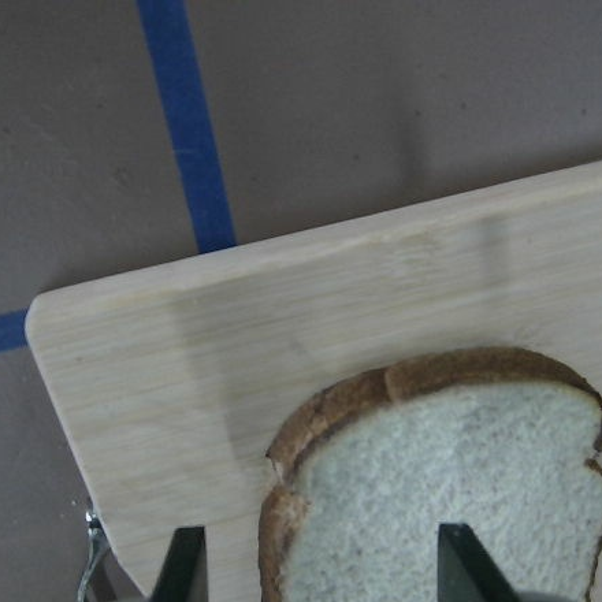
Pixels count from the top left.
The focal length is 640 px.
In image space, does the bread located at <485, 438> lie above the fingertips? Yes.
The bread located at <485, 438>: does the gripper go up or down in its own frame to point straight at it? Up.
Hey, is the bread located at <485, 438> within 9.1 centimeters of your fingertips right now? Yes.
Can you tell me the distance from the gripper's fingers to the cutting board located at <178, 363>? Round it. 6 centimeters.
